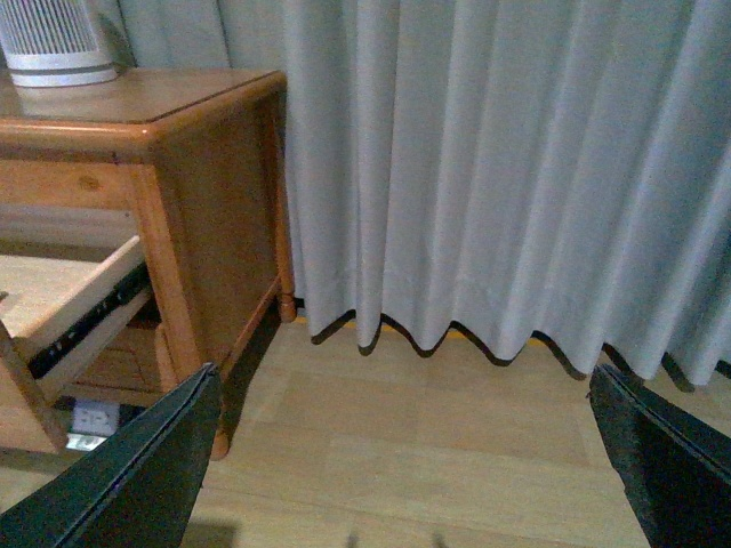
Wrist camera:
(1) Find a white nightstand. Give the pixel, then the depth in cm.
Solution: I can't tell, because I don't see any white nightstand.
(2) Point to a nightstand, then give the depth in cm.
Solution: <207, 127>, 50 cm
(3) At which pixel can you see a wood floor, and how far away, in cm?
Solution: <433, 422>, 78 cm
